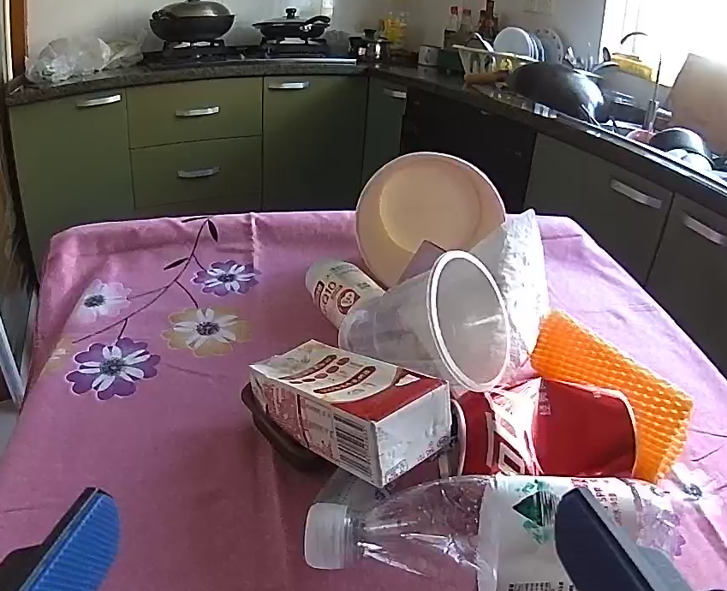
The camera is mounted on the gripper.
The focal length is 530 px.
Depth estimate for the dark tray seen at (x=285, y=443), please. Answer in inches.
Roughly 11.6 in from the viewpoint.
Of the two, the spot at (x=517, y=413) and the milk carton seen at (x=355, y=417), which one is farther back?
I'd go with the spot at (x=517, y=413).
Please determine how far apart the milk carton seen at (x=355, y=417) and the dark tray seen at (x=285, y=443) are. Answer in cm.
Around 8.1 cm, point to point.
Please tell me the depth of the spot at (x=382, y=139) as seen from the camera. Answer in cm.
About 181.8 cm from the camera.
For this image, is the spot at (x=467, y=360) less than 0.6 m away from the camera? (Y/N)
Y
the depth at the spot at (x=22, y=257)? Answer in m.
Around 1.519 m.
